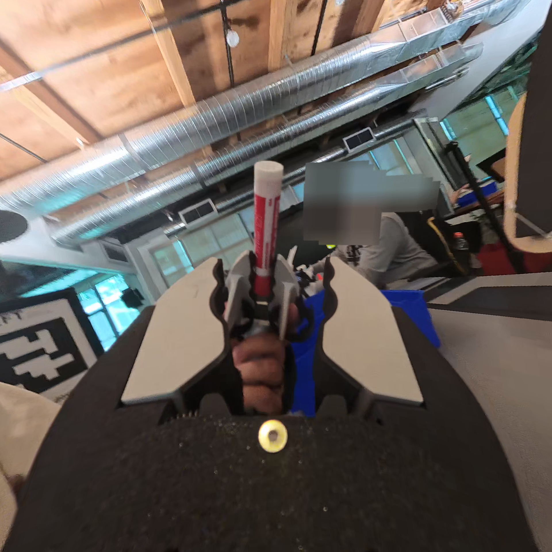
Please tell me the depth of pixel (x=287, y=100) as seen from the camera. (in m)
2.85
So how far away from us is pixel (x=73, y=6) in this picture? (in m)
1.76
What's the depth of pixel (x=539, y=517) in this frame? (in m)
0.16
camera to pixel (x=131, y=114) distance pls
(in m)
2.76
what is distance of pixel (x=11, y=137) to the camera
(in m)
2.40
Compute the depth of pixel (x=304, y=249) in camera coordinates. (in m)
4.02
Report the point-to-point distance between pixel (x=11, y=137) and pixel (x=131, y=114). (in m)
1.18
